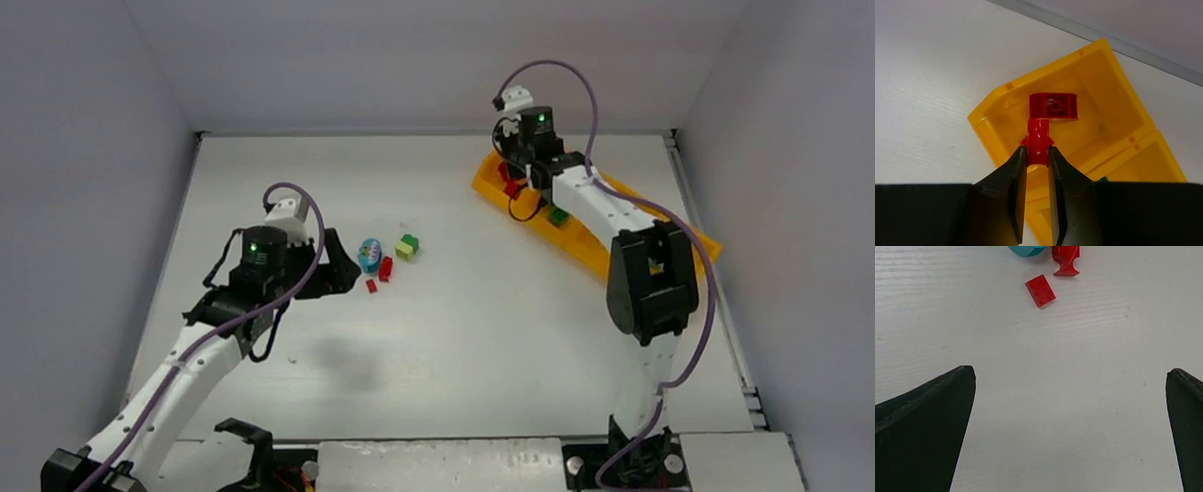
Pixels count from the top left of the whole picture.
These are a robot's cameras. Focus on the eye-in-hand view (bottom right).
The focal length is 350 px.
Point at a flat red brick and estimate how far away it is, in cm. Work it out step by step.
Position in the image: (1040, 290)
Opposite edges: (1033, 278), (1048, 304)
Span in the image = √((1048 - 1033)² + (304 - 278)²) = 30 px
True span ≈ 2.5 cm
Depth = focal length × true span / span in the image = 350 × 2.5 / 30 = 29.2 cm
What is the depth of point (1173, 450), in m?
0.347
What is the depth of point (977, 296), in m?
0.281
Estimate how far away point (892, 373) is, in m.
0.255
